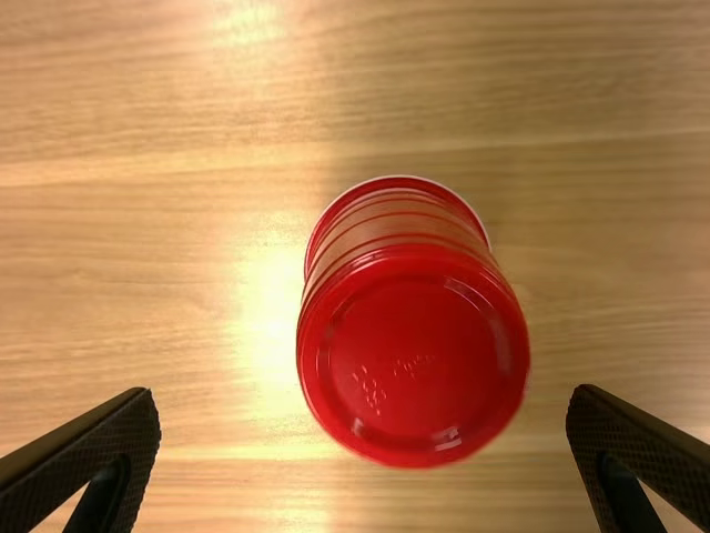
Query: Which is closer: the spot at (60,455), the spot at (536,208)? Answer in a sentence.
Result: Comparing the spot at (60,455) with the spot at (536,208), the nearer to the camera is the spot at (60,455).
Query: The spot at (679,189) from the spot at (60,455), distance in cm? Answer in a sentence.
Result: Measured point to point, the spot at (679,189) and the spot at (60,455) are 25.8 centimeters apart.
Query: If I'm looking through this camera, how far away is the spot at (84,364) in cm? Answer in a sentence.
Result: The depth of the spot at (84,364) is 24.1 centimeters.
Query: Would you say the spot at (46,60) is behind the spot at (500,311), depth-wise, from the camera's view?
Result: yes
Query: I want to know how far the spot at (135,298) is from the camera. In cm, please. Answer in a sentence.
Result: The depth of the spot at (135,298) is 23.2 centimeters.
